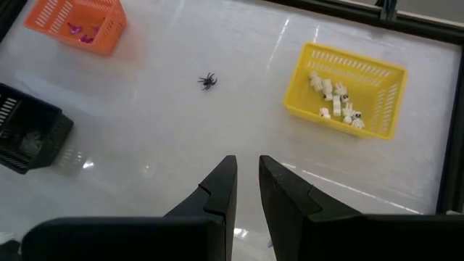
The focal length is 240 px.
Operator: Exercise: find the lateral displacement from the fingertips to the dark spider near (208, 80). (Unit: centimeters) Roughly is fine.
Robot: Left by 5 cm
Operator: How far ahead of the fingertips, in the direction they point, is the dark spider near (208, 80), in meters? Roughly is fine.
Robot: Around 0.33 m
